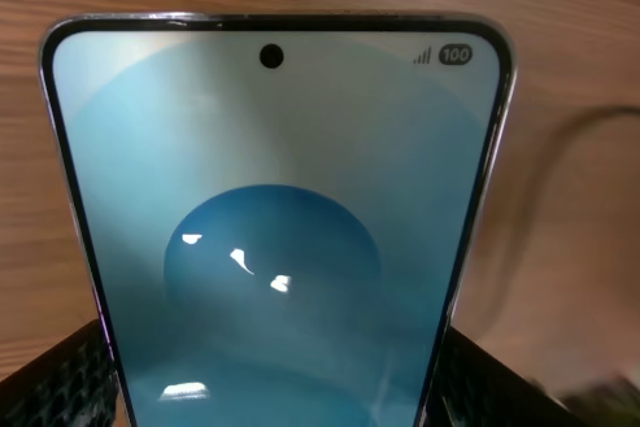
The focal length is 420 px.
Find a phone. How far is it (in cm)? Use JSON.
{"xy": [278, 139], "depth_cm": 6.8}
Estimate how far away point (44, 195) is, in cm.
15.4
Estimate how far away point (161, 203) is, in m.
0.073
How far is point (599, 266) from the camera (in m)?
0.376
